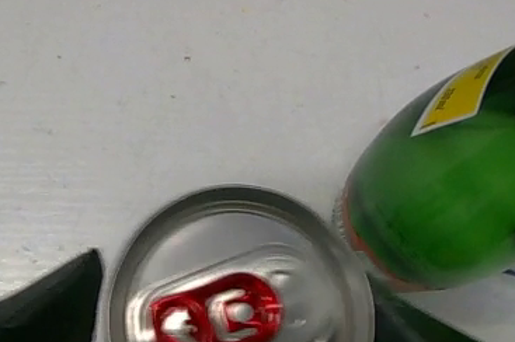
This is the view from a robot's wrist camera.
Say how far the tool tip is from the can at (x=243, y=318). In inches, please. The can at (x=243, y=318) is 2 in away.
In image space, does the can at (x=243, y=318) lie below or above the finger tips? In the picture, the can at (x=243, y=318) is below the finger tips.
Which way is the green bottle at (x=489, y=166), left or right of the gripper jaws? Right!
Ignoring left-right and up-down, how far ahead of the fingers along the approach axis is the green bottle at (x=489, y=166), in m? Looks like 0.02 m.
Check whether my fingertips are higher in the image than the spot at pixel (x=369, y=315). Yes.
